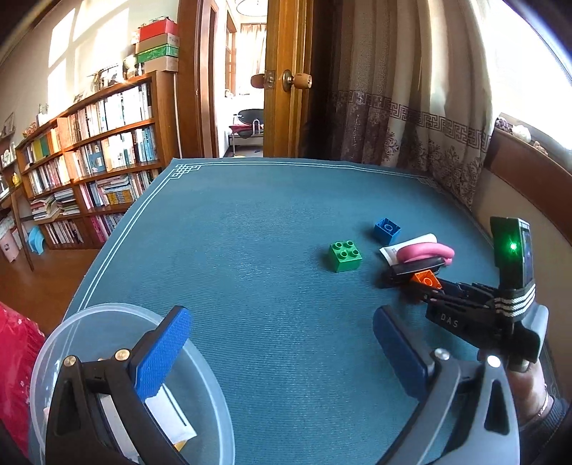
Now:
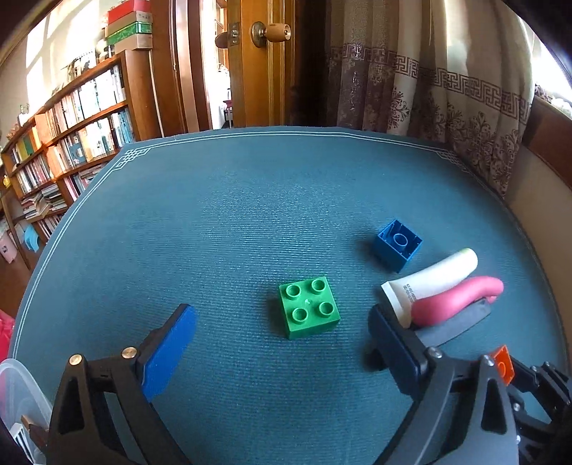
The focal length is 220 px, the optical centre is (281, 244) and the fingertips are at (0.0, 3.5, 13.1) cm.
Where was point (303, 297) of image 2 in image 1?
[343, 248]
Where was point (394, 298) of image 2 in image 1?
[386, 254]
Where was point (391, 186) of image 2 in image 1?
[383, 202]
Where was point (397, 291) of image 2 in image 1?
[388, 251]
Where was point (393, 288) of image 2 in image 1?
[386, 250]
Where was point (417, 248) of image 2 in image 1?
[397, 231]
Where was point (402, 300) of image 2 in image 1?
[391, 255]
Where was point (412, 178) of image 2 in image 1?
[397, 197]
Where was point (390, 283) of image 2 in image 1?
[384, 248]
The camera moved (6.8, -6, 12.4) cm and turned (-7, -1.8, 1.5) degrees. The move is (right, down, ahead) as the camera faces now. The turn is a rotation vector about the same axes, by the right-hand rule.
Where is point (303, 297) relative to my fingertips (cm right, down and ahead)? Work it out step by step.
In image 1: (343, 248)
Lens distortion: small
Corrected for the turn = (343, 248) rotated by (7, 1.8, -1.5) degrees = (351, 219)
Shift in y = 219 − 297 = -78 px
Pixels from centre = 219 − 244 = -25 px
Depth = (focal length × move down − pixels from centre × move ahead) ÷ shift = (220 × (-6) − (-25) × 12.4) ÷ (-78) = (-1320 − (-310)) ÷ (-78) = -1010 ÷ (-78) = 12.9 cm
Right of the camera = (x − centre x) × depth ÷ focal length = (303 − 281) × 12.9 ÷ 220 = 1.3 cm
Down from the camera = (y − centre y) × depth ÷ focal length = (297 − 244) × 12.9 ÷ 220 = 3.1 cm
Offset = (right, down, depth) − fingertips = (1.3, 3.1, 12.9) − (0.0, 3.5, 13.1) = (1.3, -0.4, -0.2) cm
Would the fingertips close on that exact spot? yes
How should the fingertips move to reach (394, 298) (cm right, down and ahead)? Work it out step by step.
In image 1: (386, 254)
Lens distortion: large, but it mostly cancels out here
Corrected for the turn = (386, 254) rotated by (7, 1.8, -1.5) degrees = (395, 224)
Shift in y = 224 − 298 = -74 px
Pixels from centre = 224 − 244 = -20 px
Depth = (focal length × move down − pixels from centre × move ahead) ÷ shift = (220 × (-6) − (-20) × 12.4) ÷ (-74) = (-1320 − (-248)) ÷ (-74) = -1072 ÷ (-74) = 14.5 cm
Right of the camera ≈ 8.4 cm
Down from the camera ≈ 4.0 cm
Offset = (right, down, depth) − fingertips = (8.4, 4.0, 14.5) − (0.0, 3.5, 13.1) = (8.4, 0.5, 1.4) cm
Would the fingertips close on that exact spot? no
